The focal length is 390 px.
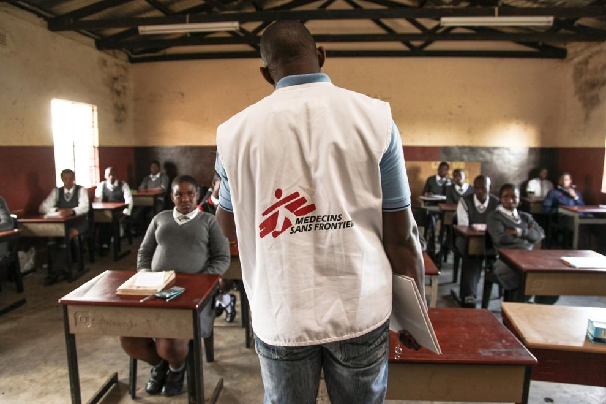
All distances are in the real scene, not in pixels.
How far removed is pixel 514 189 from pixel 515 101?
5242 mm

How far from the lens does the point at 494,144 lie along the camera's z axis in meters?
7.69

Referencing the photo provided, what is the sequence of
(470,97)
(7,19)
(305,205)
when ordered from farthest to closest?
1. (470,97)
2. (7,19)
3. (305,205)

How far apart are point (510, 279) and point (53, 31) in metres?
6.46

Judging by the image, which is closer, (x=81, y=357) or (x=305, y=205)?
(x=305, y=205)

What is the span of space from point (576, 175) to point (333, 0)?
5.49 m

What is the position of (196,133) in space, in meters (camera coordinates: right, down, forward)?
(-2.17, -1.39, 7.92)

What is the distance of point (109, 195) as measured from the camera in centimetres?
584

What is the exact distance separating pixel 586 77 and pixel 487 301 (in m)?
5.62

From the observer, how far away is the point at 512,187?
3.34m

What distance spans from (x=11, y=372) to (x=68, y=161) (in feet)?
13.7

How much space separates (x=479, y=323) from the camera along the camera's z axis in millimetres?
1648

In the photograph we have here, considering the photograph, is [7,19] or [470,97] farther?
[470,97]

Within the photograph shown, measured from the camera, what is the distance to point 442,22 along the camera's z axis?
5.11 m

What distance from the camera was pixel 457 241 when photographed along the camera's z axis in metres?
3.81

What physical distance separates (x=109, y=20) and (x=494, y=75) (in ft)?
22.3

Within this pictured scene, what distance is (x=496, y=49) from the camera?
7540 millimetres

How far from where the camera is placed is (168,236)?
7.83ft

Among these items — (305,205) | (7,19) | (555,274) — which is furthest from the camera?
(7,19)

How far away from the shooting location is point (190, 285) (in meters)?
2.03

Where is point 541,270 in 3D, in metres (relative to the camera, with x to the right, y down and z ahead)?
(1.53, 0.44, 2.49)

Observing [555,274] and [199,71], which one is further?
[199,71]

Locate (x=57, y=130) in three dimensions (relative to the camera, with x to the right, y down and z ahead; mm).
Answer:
(-3649, -1063, 5760)
